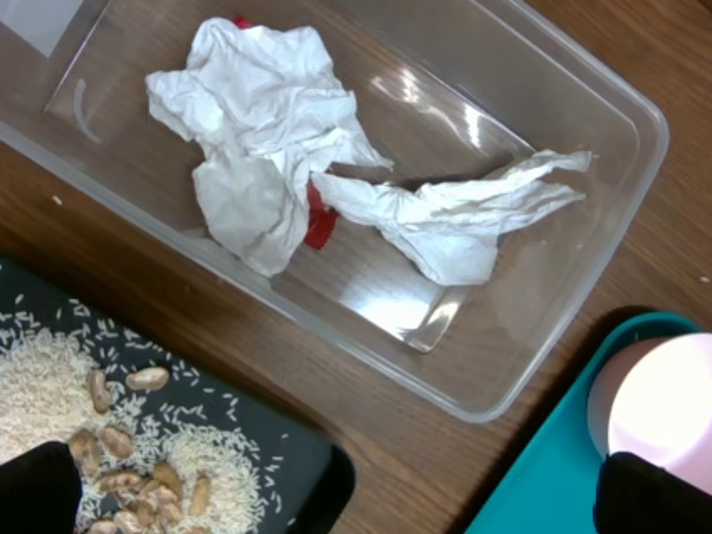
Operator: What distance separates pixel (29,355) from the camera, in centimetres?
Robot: 32.6 centimetres
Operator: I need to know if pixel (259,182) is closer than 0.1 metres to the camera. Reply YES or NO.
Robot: NO
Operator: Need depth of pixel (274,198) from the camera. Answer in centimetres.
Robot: 31.3 centimetres
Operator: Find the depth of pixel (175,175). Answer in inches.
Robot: 13.4 inches
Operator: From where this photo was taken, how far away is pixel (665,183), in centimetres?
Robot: 38.8 centimetres
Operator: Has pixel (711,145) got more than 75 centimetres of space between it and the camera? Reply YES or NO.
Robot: NO
